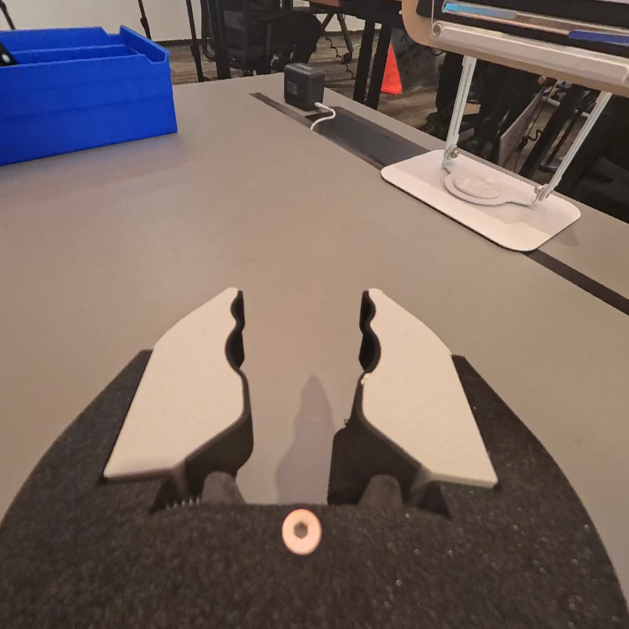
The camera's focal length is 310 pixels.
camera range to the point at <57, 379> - 0.216 metres
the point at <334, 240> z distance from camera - 0.345 metres
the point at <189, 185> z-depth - 0.398 metres
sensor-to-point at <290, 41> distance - 2.185 metres
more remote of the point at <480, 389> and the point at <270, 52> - the point at <270, 52>
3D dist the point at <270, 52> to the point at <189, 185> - 2.382 metres
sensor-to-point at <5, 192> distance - 0.358 metres
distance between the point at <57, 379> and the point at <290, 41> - 2.775 metres
